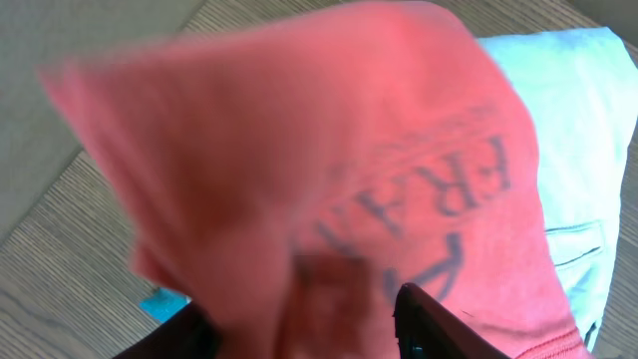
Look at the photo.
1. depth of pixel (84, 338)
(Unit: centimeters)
29
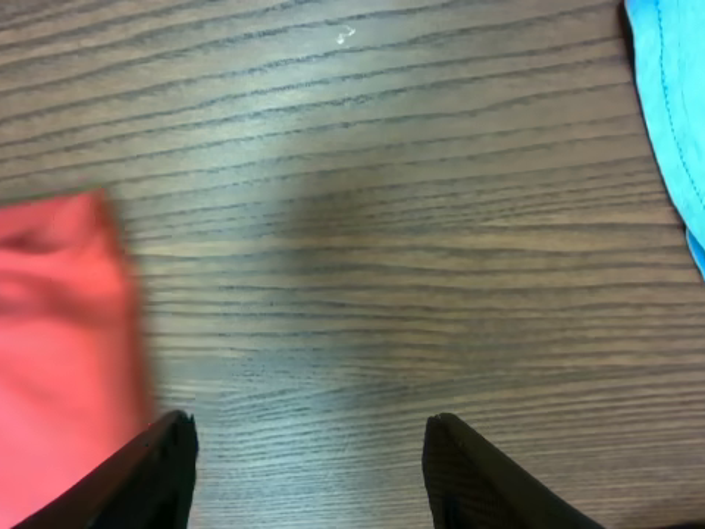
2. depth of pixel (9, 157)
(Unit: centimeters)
19
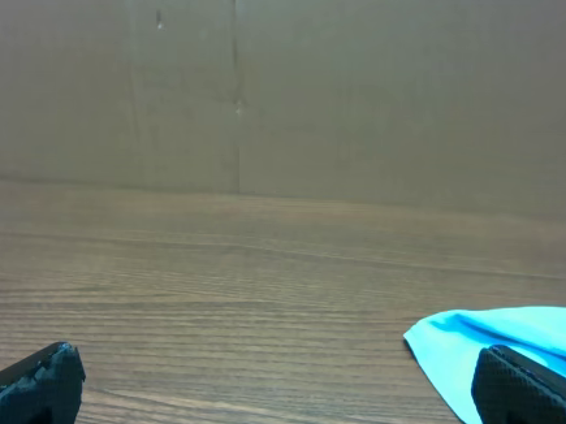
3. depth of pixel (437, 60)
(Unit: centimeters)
54
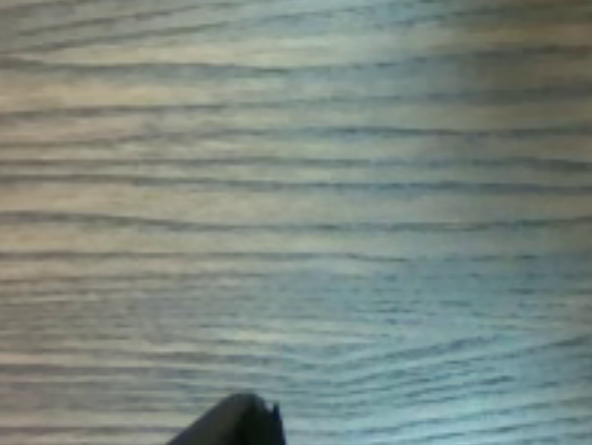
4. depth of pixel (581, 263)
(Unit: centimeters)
21
